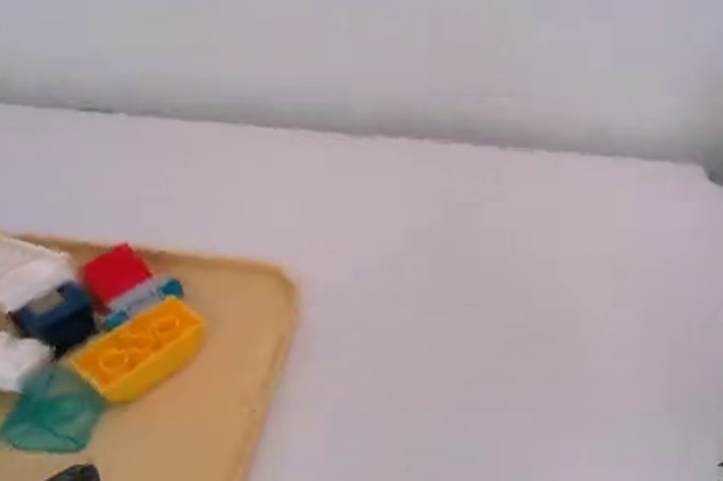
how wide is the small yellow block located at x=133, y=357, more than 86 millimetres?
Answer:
Nope.
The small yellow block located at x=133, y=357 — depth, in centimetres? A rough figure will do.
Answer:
About 34 centimetres.
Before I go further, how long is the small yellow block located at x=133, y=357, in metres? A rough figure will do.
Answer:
About 0.06 metres.
